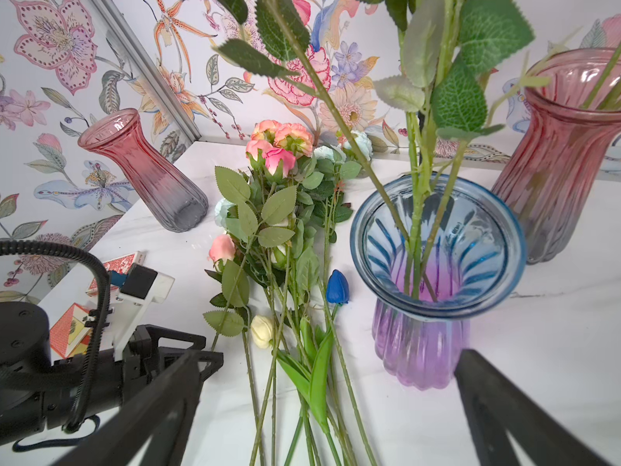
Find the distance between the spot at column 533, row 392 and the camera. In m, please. 0.266
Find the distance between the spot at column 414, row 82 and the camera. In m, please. 0.131
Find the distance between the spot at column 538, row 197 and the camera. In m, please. 0.264
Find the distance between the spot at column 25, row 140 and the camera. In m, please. 0.564
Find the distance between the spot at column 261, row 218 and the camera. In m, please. 0.414
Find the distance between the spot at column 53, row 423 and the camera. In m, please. 0.250
